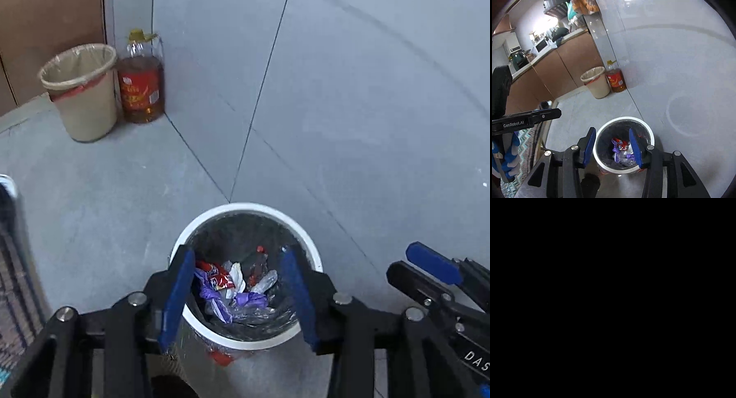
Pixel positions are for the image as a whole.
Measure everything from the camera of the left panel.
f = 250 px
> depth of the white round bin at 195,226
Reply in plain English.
The white round bin at 195,226 lies at roughly 40.2 centimeters from the camera.
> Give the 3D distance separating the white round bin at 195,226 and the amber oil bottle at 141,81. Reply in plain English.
Taking depth into account, the white round bin at 195,226 and the amber oil bottle at 141,81 are 59.6 centimeters apart.
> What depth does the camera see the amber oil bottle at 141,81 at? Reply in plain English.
Along the camera's viewing axis, the amber oil bottle at 141,81 is 71.9 centimeters out.
